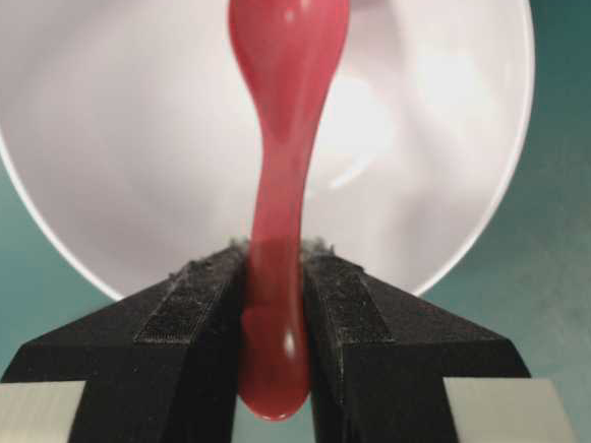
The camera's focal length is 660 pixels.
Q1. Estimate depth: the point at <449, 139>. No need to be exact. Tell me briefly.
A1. It's roughly 20 cm from the lens.

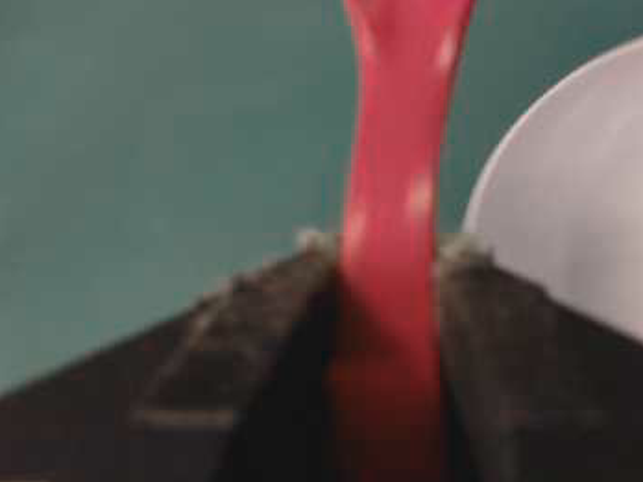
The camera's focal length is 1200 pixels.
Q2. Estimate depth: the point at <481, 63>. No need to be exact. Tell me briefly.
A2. It's roughly 47 cm from the lens.

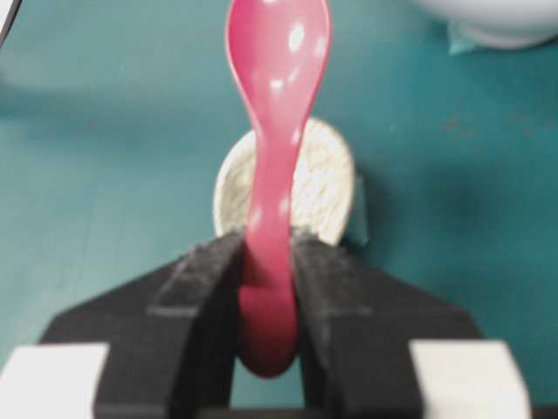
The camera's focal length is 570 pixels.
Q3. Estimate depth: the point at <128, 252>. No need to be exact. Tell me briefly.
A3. It's roughly 28 cm from the lens.

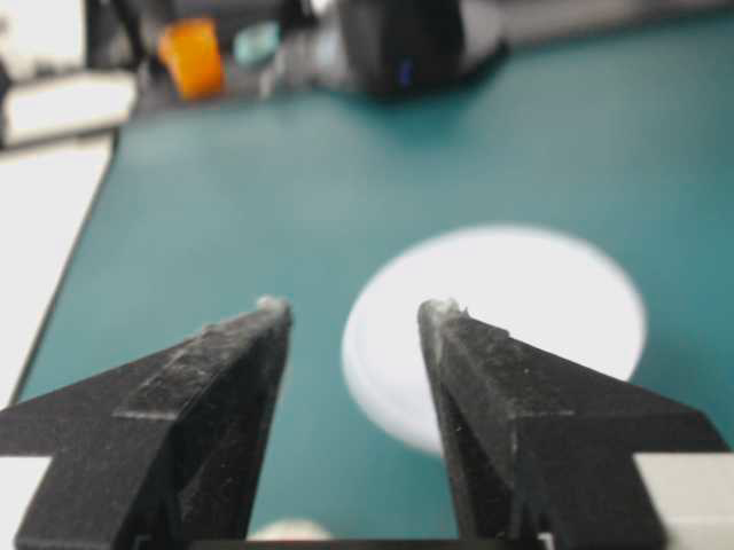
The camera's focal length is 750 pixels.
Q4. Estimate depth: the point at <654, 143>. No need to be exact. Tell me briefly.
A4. It's roughly 57 cm from the lens.

